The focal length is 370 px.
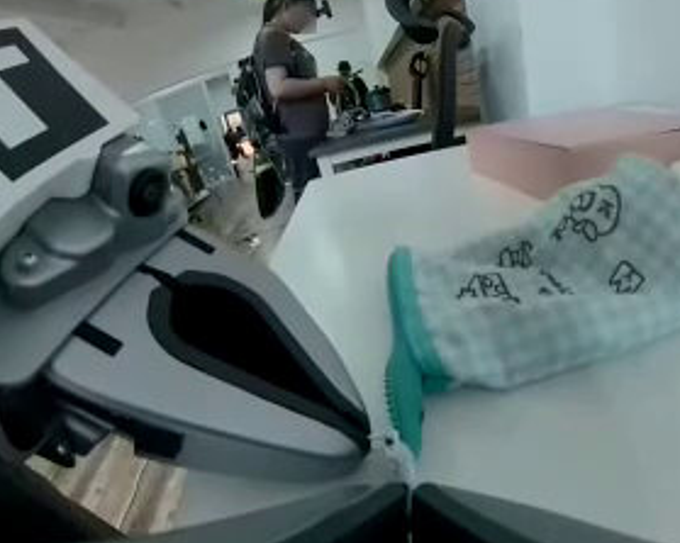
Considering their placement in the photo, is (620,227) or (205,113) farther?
(205,113)

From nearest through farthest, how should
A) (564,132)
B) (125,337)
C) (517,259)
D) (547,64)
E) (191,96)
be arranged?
(125,337) < (517,259) < (564,132) < (547,64) < (191,96)

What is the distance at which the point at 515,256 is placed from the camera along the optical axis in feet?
0.680

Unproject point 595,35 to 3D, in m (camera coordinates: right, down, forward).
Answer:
(0.531, -0.544, 0.616)

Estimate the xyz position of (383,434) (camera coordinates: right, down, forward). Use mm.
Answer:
(16, 67, 142)

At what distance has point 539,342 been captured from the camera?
135 millimetres

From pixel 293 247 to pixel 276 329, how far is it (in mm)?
254

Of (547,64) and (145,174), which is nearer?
(145,174)

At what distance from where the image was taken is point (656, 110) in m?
0.346

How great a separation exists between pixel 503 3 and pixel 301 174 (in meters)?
1.084

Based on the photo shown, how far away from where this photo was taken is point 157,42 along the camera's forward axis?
398.9 centimetres

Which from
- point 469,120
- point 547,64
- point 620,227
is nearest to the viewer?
point 620,227

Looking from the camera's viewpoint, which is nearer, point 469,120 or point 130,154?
point 130,154

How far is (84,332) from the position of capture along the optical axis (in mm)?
106

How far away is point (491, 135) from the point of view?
0.395 m

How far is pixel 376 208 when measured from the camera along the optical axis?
17.31 inches

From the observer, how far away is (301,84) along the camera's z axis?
4.998ft

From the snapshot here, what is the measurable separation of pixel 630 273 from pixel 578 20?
2.658ft

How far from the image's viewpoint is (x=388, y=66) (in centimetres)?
369.7

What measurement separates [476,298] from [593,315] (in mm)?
59

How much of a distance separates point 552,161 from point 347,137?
1.322 metres

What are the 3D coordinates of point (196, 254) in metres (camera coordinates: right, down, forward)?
(-0.059, -0.007, 0.152)
